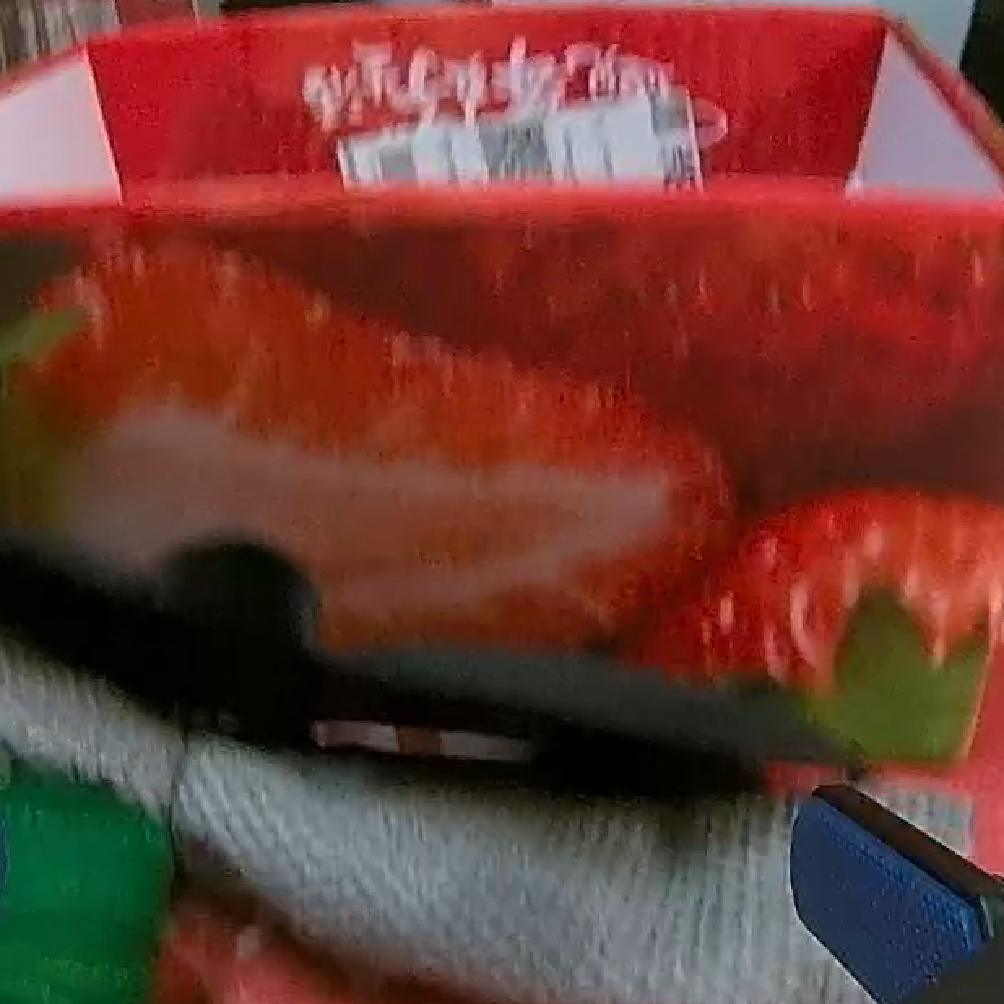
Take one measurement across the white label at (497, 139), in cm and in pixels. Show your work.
Actual size ~ 12.4 cm
Edges: (351, 139), (696, 139)
Size in the image = 696 - 351 = 345 px
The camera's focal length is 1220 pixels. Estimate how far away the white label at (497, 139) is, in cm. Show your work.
Depth = focal length * actual size / size in the image = 1220 * 12.4 / 345 = 43.8 cm
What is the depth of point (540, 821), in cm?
20.6
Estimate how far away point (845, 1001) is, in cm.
16.5
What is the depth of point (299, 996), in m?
0.216
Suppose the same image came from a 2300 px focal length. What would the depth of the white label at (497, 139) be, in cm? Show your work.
Depth = focal length * actual size / size in the image = 2300 * 12.4 / 345 = 82.7 cm
